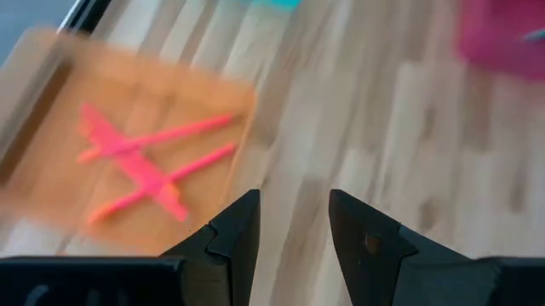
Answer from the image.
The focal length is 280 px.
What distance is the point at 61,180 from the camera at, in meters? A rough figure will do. 0.32 m
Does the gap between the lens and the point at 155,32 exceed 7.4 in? yes
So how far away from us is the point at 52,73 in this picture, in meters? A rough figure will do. 0.32 m
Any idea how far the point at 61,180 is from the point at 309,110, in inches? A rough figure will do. 12 in
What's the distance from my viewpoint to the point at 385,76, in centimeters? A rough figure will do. 38 cm
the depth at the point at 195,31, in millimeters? 385 mm
